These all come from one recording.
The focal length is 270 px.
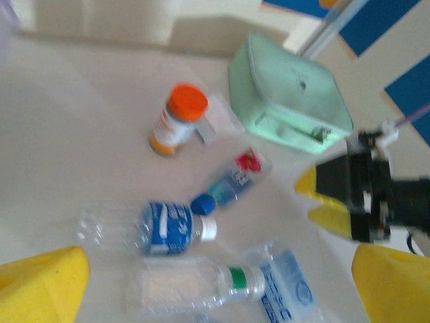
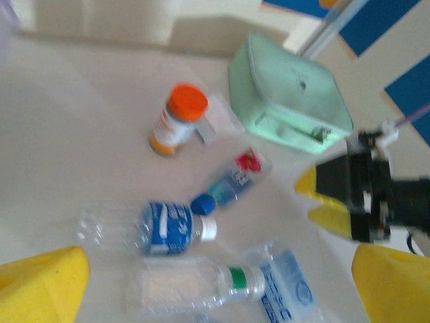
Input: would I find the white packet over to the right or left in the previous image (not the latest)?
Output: right
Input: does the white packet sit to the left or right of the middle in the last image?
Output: right
